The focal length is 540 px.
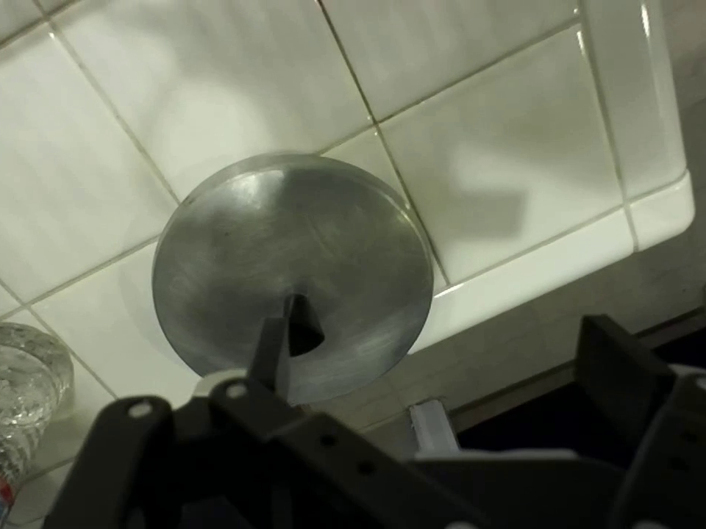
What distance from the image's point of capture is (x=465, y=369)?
160.9 centimetres

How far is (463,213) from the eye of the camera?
0.304 meters

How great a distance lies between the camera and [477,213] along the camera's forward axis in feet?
1.003

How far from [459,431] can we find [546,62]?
1.581 m

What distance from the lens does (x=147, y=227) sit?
28.9 cm

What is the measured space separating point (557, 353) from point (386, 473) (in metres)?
1.678

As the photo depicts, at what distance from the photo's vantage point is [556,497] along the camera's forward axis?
8.7 cm

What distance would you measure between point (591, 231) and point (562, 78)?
0.307 ft

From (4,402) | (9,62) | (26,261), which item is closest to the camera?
(9,62)

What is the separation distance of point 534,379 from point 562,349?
12.7 centimetres

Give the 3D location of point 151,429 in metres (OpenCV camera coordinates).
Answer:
(-0.038, 0.031, 0.100)

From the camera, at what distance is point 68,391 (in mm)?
338

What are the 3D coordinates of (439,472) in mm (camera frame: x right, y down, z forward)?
(15, 36, 93)

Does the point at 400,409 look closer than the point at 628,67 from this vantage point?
No

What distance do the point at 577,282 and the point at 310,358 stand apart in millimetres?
1354

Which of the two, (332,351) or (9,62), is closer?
(9,62)

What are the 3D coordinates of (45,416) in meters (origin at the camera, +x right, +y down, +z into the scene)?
(-0.169, 0.083, 0.290)

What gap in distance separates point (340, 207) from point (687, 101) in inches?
51.63

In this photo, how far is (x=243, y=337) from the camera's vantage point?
0.299 metres

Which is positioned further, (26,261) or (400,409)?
(400,409)

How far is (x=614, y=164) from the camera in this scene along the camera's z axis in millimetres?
300

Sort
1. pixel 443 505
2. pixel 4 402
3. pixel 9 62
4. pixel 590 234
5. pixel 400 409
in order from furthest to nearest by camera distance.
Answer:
pixel 400 409, pixel 590 234, pixel 4 402, pixel 9 62, pixel 443 505

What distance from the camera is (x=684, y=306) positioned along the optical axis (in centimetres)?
158.8
